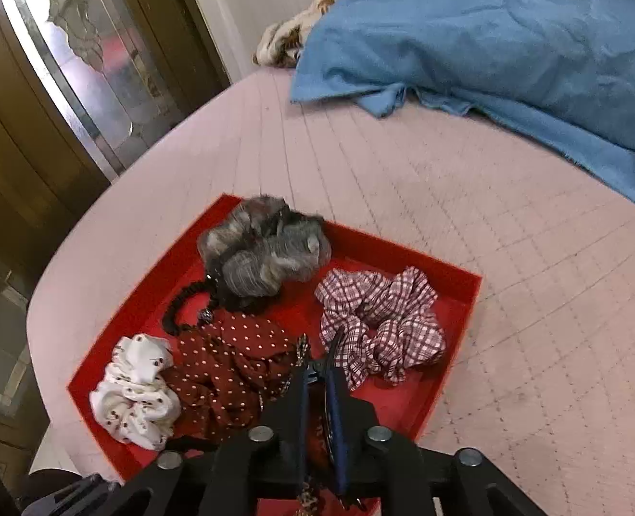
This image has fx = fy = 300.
**Question:** Along the viewing direction, how far away is pixel [422, 99] (inches)?
**Answer:** 15.7

**Question:** Pixel [197, 425] vs pixel [139, 288]: is the first one nearer the camera? Write 1 for yes and 0 for no.
**Answer:** 1

**Question:** What's the camera's distance to pixel [311, 260] (inches)?
**Answer:** 7.5

